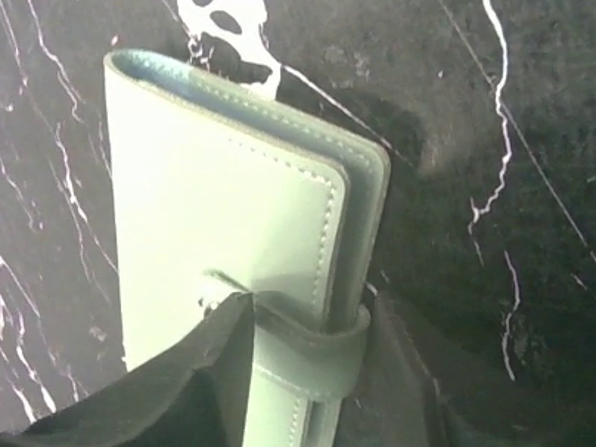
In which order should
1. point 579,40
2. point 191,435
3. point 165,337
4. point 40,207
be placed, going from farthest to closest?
1. point 40,207
2. point 165,337
3. point 579,40
4. point 191,435

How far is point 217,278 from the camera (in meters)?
0.16

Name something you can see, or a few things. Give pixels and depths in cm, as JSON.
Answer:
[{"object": "card holder", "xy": [211, 204], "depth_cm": 15.1}]

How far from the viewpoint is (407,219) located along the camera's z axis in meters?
0.14

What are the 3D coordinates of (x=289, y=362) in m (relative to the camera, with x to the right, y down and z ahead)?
(-0.002, 0.033, 0.153)

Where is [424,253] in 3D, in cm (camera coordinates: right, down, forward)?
(2.8, 0.6, 13.9)

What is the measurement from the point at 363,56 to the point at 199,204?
0.05 m

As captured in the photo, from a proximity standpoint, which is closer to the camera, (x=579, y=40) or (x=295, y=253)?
(x=579, y=40)

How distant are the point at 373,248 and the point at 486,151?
0.04 m

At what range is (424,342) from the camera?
4.17 inches

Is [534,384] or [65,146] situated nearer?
[534,384]

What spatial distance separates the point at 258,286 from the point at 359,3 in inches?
2.68

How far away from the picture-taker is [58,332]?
10.96 inches

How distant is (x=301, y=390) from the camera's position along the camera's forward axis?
15.6 cm

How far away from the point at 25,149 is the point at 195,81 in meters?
0.11

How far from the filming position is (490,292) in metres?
0.13

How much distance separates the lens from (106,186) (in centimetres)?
20.7

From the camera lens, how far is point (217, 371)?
0.326 feet
